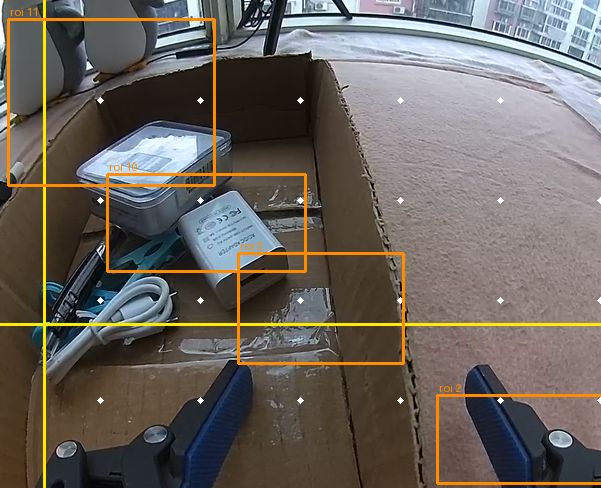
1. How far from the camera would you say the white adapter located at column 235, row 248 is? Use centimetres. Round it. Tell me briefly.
Close to 14 centimetres.
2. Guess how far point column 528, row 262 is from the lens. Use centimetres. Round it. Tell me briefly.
Around 16 centimetres.
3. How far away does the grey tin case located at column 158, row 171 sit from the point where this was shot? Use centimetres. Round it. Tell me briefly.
Roughly 15 centimetres from the viewpoint.
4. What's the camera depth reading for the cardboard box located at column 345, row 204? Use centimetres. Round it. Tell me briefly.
Approximately 13 centimetres.
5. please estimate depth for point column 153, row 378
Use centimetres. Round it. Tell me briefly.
12 centimetres or so.
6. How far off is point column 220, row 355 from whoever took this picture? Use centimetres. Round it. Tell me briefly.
Roughly 13 centimetres from the viewpoint.
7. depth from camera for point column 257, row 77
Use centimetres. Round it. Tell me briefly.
Its depth is about 21 centimetres.
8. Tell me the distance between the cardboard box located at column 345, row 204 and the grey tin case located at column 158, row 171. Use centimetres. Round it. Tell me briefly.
It comes to 9 centimetres.
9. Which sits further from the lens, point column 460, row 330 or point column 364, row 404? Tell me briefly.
Point column 460, row 330, it's more distant.
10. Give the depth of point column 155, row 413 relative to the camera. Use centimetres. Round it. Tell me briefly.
Its depth is about 11 centimetres.
